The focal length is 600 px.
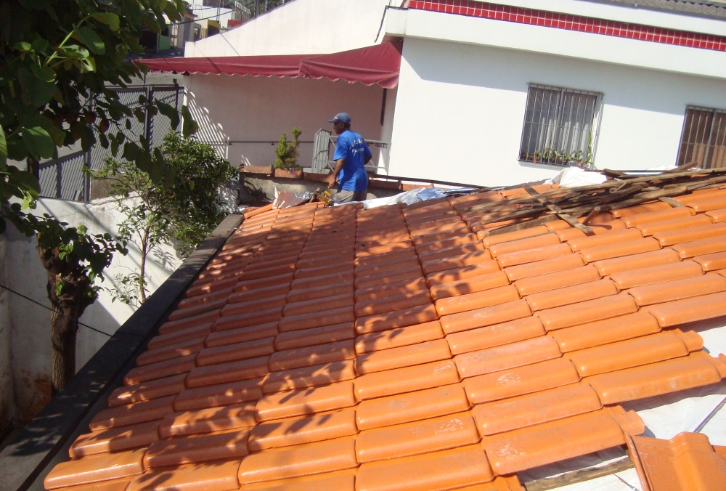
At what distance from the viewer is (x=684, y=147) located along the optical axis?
1052 cm

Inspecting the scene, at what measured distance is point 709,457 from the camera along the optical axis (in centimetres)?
210

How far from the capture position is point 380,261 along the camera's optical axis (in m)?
4.58

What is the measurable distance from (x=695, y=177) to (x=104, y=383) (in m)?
4.65

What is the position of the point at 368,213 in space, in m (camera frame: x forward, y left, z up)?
(6.39, -0.06, 0.34)

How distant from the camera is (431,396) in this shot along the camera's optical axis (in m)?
2.75

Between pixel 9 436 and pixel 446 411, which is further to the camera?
pixel 9 436

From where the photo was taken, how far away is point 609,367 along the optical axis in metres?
2.63

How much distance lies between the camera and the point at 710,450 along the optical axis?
214 cm

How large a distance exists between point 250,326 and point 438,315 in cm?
132

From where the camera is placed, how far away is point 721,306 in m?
2.80

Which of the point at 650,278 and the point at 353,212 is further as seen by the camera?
the point at 353,212

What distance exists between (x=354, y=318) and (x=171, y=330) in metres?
1.52

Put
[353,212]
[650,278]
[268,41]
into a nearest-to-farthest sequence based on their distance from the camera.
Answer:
[650,278]
[353,212]
[268,41]

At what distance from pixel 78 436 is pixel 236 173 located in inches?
291

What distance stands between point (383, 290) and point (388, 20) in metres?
6.92

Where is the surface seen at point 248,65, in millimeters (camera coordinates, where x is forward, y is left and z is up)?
(11680, 2235, 3526)

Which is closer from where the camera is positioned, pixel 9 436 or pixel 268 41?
pixel 9 436

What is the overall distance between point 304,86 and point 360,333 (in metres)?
11.7

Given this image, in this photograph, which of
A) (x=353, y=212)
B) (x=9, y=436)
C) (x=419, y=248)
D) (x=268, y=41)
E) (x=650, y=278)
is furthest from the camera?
(x=268, y=41)

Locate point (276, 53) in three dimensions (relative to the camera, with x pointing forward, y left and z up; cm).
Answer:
(1537, 223, 494)

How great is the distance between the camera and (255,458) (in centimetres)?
270

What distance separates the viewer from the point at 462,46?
991 centimetres
